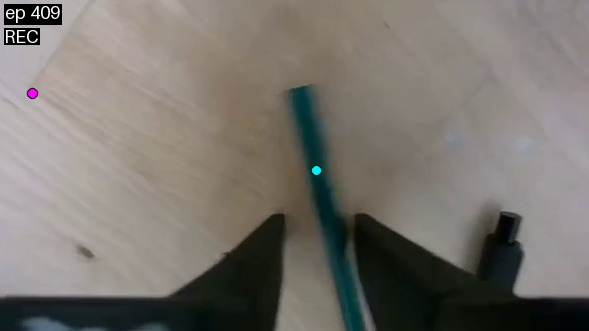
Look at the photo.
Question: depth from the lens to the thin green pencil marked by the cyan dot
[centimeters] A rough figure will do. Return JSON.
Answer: {"value_cm": 10}

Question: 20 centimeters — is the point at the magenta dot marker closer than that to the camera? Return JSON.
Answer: {"value": true}

